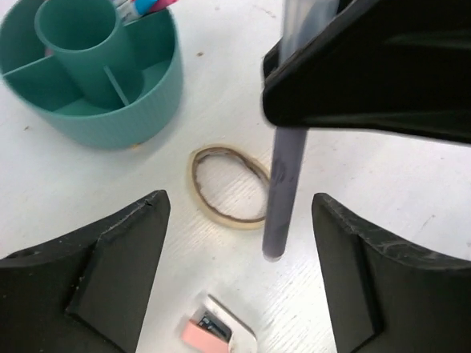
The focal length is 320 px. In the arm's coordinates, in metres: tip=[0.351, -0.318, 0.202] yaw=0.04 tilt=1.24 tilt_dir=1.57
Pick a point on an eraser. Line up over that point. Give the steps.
Eraser: pixel (207, 335)
Where the gripper would land: (226, 242)
Offset right in the image ≈ -0.015 m
Offset up in the image ≈ -0.081 m
Image right, in the arm's axes = (cos(yaw), sin(yaw)) = (cos(0.04), sin(0.04)) = (0.999, 0.040)
Image up, in the arm's axes = (-sin(yaw), cos(yaw)) = (-0.040, 0.999)
Move = offset right · image right + offset up · image up = -0.015 · (0.999, 0.040) + (-0.081) · (-0.040, 0.999) = (-0.012, -0.082) m
New position = tip + move = (0.351, -0.318) + (-0.012, -0.082) = (0.339, -0.400) m
Distance to move = √((-0.012)² + (-0.082)²) = 0.083 m
Lined up before moving (within 0.02 m)? 0.083 ≥ 0.02, so no
